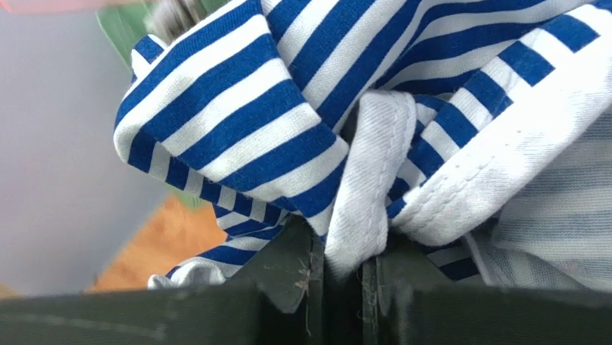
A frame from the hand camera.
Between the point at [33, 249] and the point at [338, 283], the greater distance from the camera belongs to the point at [33, 249].
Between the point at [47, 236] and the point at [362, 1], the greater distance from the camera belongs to the point at [47, 236].
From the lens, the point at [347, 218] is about 9.7 centimetres away.
